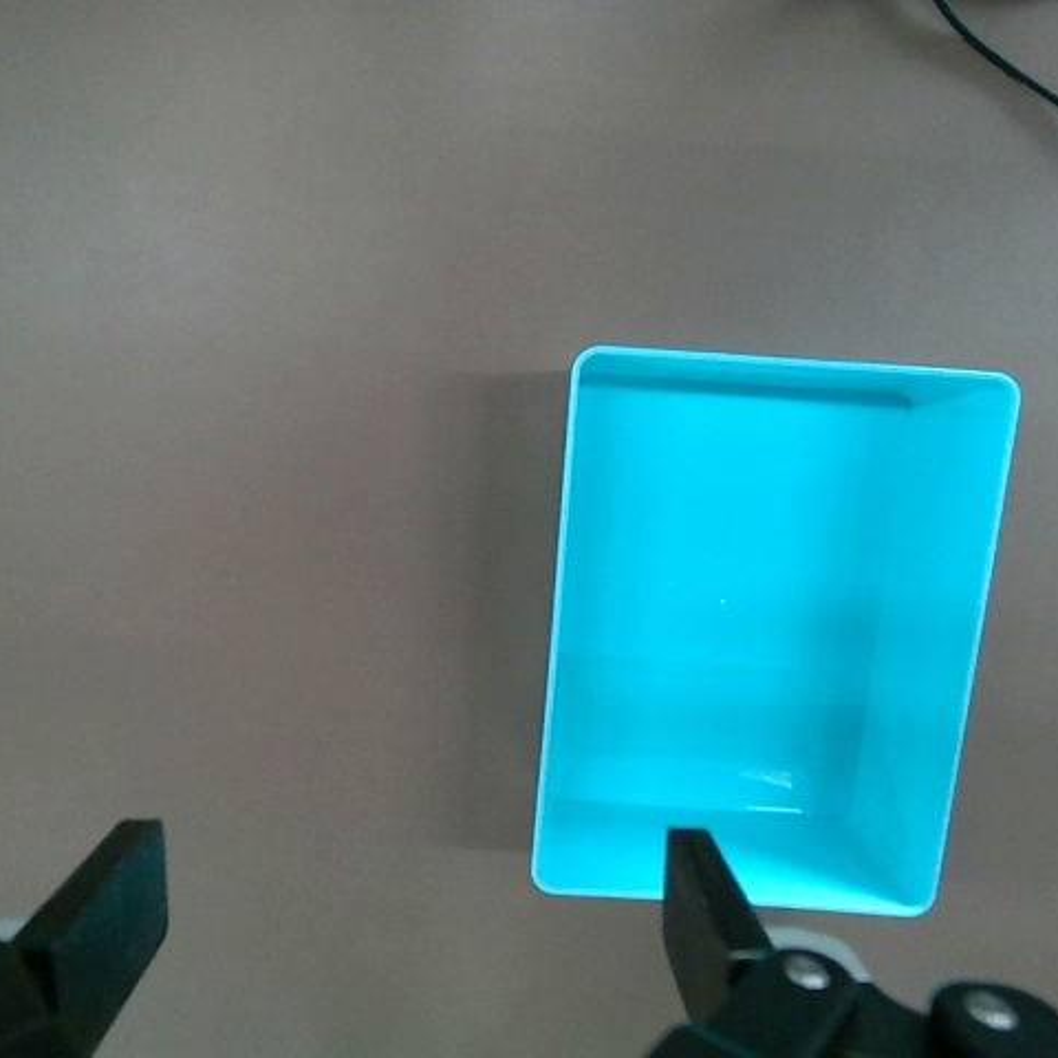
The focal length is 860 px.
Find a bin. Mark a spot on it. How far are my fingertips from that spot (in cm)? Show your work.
Where the fingertips would meet: pixel (422, 843), depth: about 16.4 cm
Bin: pixel (772, 638), depth: about 58.0 cm
Forward = object depth - fingertip depth = 58.0 - 16.4 = 41.6 cm
Right of the fingertips: about 21.1 cm
Down from the fingertips: about 1.2 cm
Straight-line distance = sqrt(forward^2 + right^2 + down^2) = sqrt(41.6^2 + 21.1^2 + 1.2^2) = 46.7 cm
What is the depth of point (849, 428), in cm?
55.3
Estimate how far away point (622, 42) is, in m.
0.517
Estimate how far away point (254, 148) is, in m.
0.532
